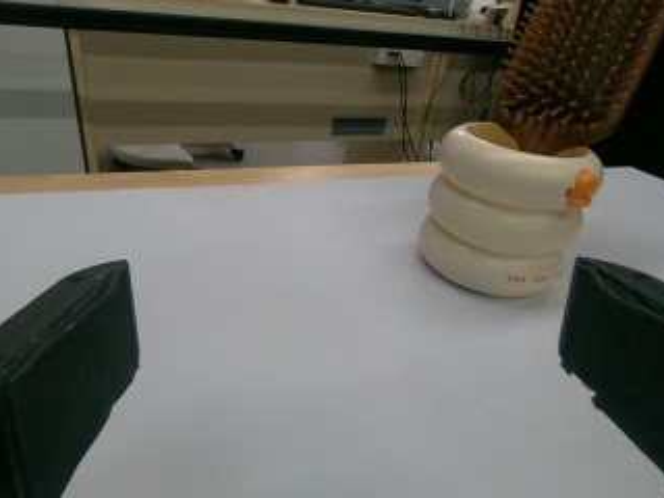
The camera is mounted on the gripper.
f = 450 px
Seen from the camera, which is farther off, the spot at (638, 424) or the holder at (507, 212)? Answer in a sentence. -> The holder at (507, 212) is the more distant one.
Seen from the camera, which is farther off, the spot at (102, 40) or the spot at (328, 411)? Answer in a sentence. -> That would be the spot at (102, 40).
Work out how far the holder at (507, 212) is from the spot at (314, 405). I need it in cm. Tell me briefly. -> approx 16.9 cm
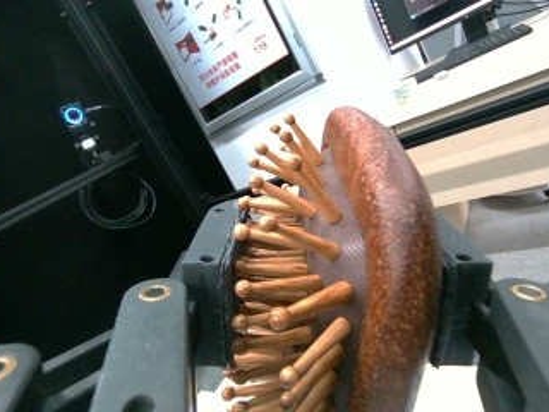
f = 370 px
Seen from the camera, which is farther off, the hairbrush at (369, 258) or the spot at (364, 40)? Answer in a sentence. -> The spot at (364, 40) is the more distant one.
Seen from the camera, which is farther off, the spot at (132, 139) or the spot at (249, 277)? Answer in a sentence. -> That would be the spot at (132, 139).
Work out how far the spot at (18, 167) is from the hairbrush at (369, 258). I need it in cm. Tell me briefly. -> approx 139.4 cm
